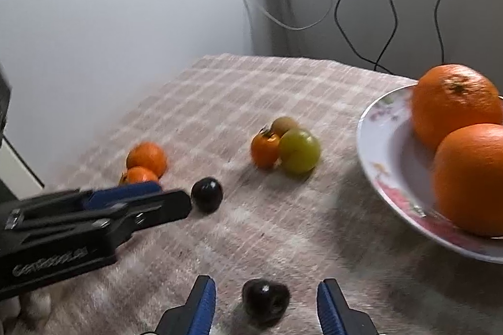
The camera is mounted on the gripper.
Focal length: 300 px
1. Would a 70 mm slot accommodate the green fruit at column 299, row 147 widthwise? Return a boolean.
True
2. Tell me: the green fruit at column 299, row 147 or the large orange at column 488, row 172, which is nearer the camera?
large orange
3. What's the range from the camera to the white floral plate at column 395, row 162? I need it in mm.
191
